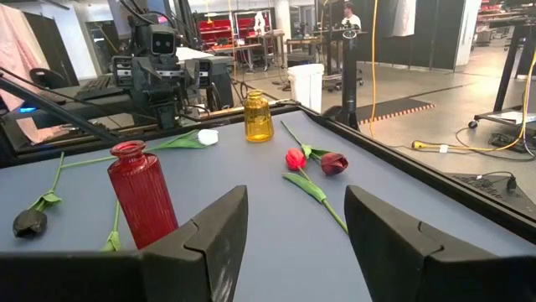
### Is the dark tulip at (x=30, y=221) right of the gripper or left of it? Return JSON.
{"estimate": "left"}

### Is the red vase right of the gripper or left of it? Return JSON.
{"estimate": "left"}

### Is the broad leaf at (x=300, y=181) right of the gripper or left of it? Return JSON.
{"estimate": "right"}

